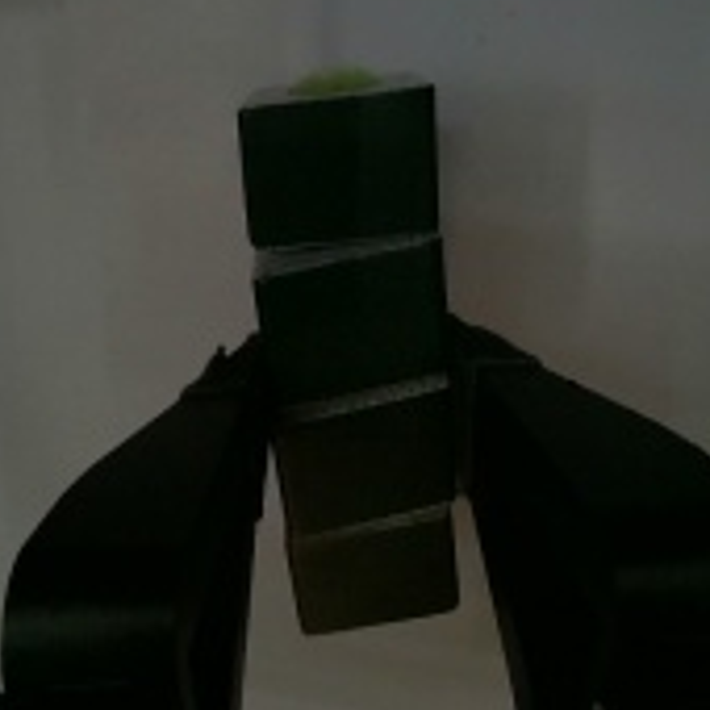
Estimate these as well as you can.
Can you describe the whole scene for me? The photo is very dark, with two black gripper fingers reaching in from the lower left and lower right. Between them is a column of four dark block-like shapes, the upper ones greenish and the lower ones brownish, with a bit of yellow-green at the top. Behind everything is a plain, pale greyish surface.
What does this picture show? It shows a dim view of a stack of dark, block-like objects between two black gripper fingers, against a pale surface.
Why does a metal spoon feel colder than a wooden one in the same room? Metal conducts heat away from your hand faster than wood does, so it feels colder even at the same temperature.
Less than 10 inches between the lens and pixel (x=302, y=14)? Yes.
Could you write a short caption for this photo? A gripper's black fingers around a column of dark blocks in low light.
